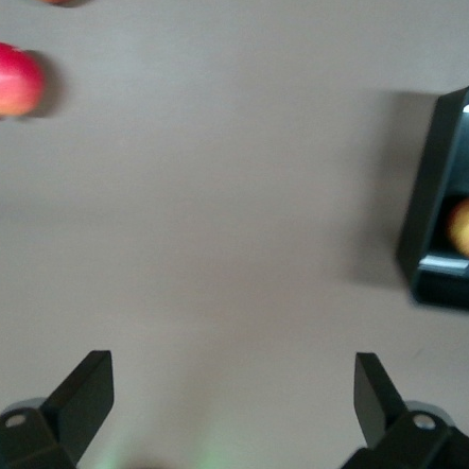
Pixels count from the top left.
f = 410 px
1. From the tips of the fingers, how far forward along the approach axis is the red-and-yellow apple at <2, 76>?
294 mm forward.
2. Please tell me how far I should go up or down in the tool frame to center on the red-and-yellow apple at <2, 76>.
Roughly 191 mm up.
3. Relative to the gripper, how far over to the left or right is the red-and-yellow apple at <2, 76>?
Looks like 268 mm left.
